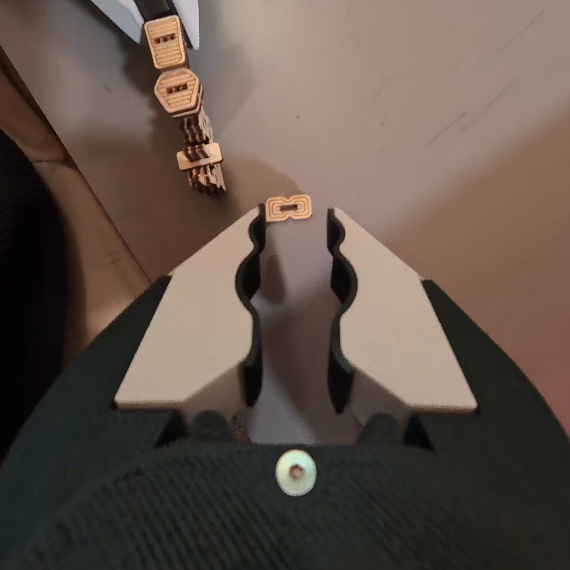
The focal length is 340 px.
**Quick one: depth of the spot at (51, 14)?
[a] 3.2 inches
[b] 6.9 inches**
b

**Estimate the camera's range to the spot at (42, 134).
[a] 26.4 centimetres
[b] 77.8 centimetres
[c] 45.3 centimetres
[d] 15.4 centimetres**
a

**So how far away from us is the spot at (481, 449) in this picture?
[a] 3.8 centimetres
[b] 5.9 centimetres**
b

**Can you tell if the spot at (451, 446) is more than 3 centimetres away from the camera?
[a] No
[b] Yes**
b

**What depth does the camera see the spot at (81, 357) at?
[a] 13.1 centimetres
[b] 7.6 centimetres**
b

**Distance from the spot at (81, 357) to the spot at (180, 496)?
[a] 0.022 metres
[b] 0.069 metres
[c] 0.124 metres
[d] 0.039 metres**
d

